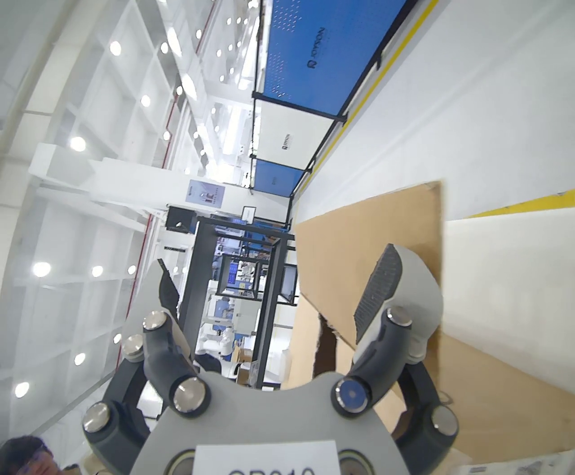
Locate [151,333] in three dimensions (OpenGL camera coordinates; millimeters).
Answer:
(-45, -35, -73)

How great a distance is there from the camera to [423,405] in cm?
6.4

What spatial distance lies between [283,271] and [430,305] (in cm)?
79.2

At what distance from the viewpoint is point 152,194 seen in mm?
3110

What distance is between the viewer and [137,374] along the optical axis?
7.1 centimetres

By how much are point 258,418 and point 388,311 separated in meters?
0.05

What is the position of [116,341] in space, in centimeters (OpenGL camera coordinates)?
(-344.9, -229.8, -437.0)

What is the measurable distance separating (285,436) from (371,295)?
6.0 cm

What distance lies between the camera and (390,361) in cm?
6.3

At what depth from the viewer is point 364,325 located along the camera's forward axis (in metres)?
0.09

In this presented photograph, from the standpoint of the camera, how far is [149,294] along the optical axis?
91 millimetres

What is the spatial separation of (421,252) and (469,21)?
69.98 inches

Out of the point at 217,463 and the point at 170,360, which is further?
the point at 170,360

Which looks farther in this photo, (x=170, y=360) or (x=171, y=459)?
(x=170, y=360)

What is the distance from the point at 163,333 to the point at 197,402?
0.03 metres

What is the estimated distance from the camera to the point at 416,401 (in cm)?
6.7

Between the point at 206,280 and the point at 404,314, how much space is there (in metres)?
1.00

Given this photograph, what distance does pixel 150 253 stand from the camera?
460.2 centimetres

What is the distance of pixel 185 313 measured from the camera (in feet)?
2.53

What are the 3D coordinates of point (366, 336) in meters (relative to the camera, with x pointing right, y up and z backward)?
(0.031, -0.039, -0.079)
